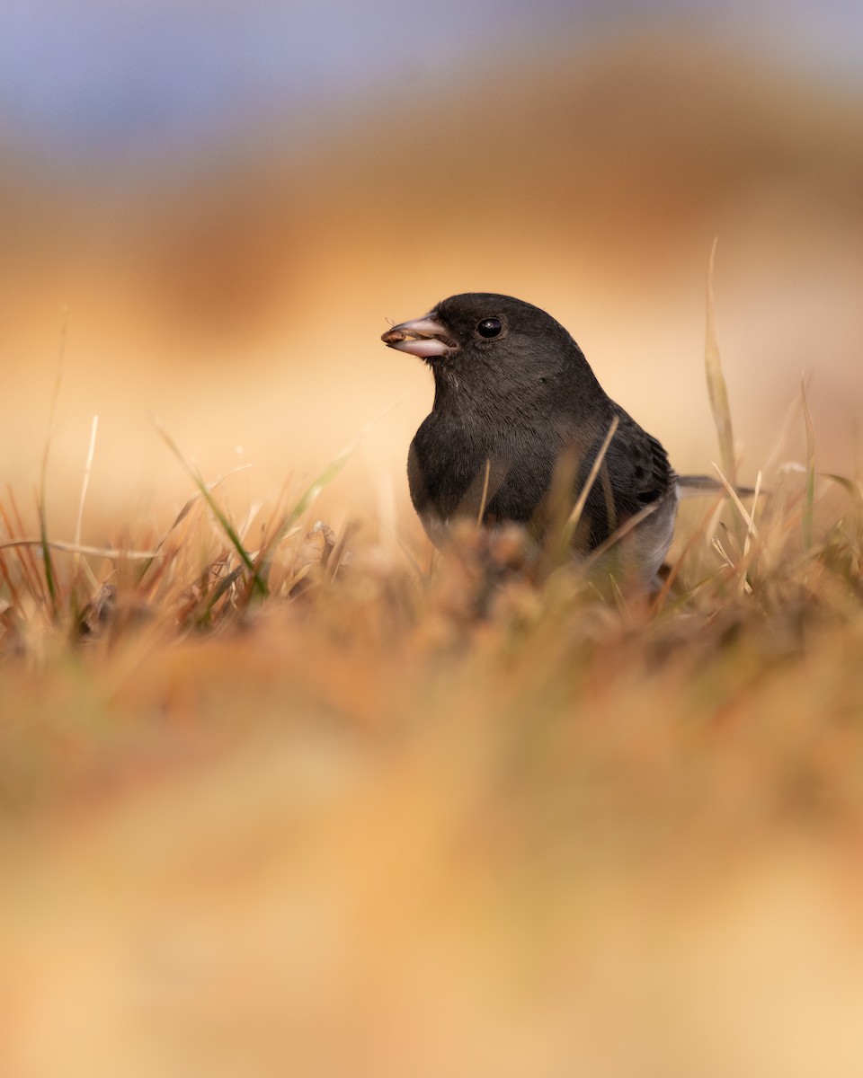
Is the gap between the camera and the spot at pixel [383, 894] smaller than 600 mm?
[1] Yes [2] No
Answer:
1
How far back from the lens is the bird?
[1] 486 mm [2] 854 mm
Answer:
1
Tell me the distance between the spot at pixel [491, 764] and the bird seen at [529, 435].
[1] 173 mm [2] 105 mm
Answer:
1
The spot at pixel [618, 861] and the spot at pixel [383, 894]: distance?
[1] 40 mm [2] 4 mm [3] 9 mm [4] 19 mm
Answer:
1
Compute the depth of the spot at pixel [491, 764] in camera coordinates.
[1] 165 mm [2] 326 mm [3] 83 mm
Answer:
2
